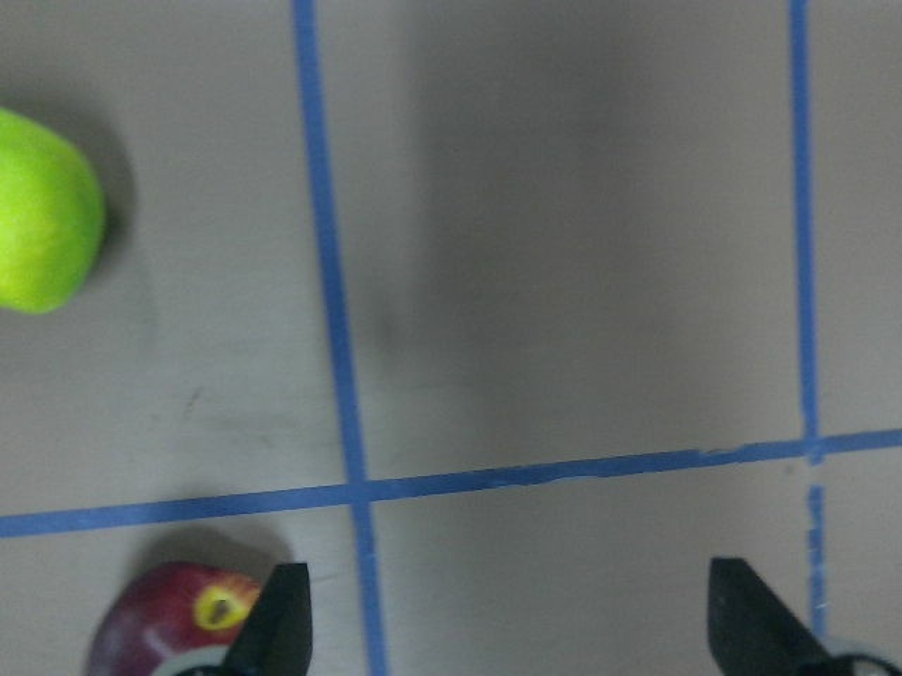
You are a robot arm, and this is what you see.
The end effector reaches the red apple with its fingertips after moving 12.2 cm left, 6.0 cm down and 9.4 cm forward.
